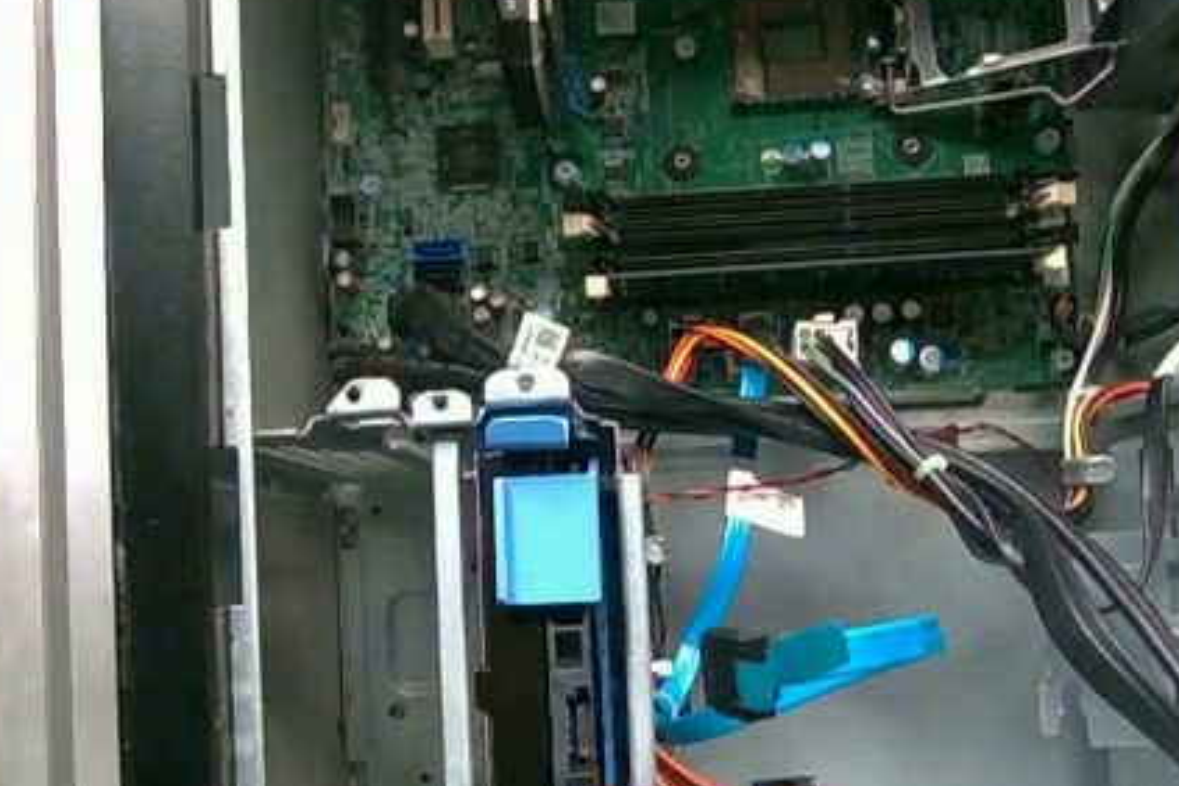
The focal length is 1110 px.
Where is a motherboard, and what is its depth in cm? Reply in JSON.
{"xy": [664, 76], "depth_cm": 36.8}
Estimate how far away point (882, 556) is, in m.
0.374
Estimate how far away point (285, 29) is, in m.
0.334
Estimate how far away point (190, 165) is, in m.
0.217
